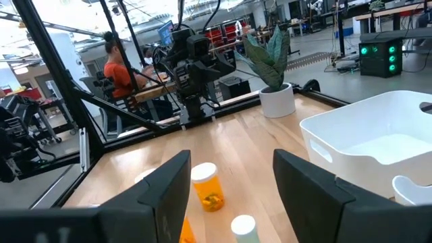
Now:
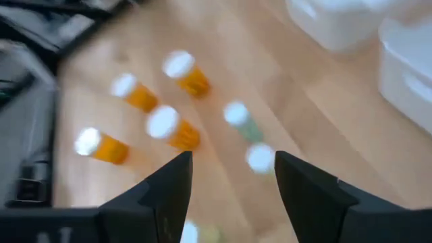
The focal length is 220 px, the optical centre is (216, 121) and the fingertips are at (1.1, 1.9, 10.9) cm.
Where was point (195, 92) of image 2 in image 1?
[208, 204]
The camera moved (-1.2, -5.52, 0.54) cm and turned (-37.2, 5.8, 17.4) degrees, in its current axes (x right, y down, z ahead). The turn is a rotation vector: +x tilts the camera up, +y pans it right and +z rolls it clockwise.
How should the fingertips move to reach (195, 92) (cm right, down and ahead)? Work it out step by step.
Same point in image 1: (208, 204)
Lens distortion: small
With the camera's turn undone = (208, 204) rotated by (37.2, -5.8, -17.4) degrees = (188, 60)
Parallax in y = 60 - 92 = -32 px
Pixels from centre = 60 - 121 = -61 px
Depth = (focal length × move down - pixels from centre × move ahead) / parallax = (220 × (-5.52) - (-61) × 0.54) / (-32) = (-1214.4 - (-32.94)) / (-32) = -1181.46 / (-32) = 36.9 cm
Right of the camera = (x - centre x) × depth / focal length = (195 - 216) × 36.9 / 220 = -3.5 cm
Down from the camera = (y - centre y) × depth / focal length = (92 - 121) × 36.9 / 220 = -4.9 cm
Offset = (right, down, depth) - fingertips = (-3.5, -4.9, 36.9) - (1.1, 1.9, 10.9) = (-4.6, -6.8, 26.0) cm
Would closing now pinch that exact spot? no
